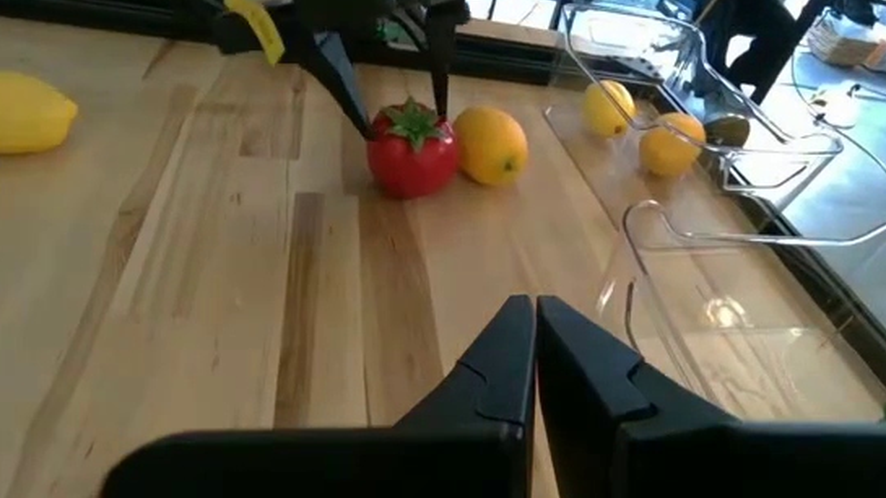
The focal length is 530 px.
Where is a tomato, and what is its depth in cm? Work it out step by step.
Position in the image: (412, 150)
Opposite edges: (400, 105), (422, 195)
Apparent size = √((422 - 400)² + (195 - 105)²) = 93 px
Real size ≈ 6.6 cm
Depth = focal length · real size / apparent size = 530 · 6.6 / 93 = 37.6 cm
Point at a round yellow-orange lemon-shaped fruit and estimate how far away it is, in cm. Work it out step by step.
Position in the image: (488, 131)
Opposite edges: (490, 108), (490, 184)
Apparent size = 184 - 108 = 76 px
Real size ≈ 6.2 cm
Depth = focal length · real size / apparent size = 530 · 6.2 / 76 = 43.2 cm
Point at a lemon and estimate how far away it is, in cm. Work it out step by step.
Position in the image: (18, 114)
Opposite edges: (20, 74), (20, 152)
Apparent size = 152 - 74 = 78 px
Real size ≈ 4.9 cm
Depth = focal length · real size / apparent size = 530 · 4.9 / 78 = 33.3 cm
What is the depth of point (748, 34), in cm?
284.0
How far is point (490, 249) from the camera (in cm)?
38.8
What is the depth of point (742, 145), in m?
0.576
